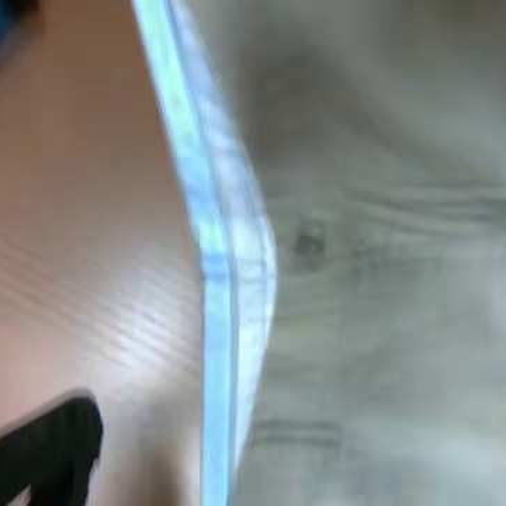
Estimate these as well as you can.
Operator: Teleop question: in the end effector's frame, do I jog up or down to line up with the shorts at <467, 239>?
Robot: Shift down.
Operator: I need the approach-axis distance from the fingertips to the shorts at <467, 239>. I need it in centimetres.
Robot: That'd be 16.2 centimetres.
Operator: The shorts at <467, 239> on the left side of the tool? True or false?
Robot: false
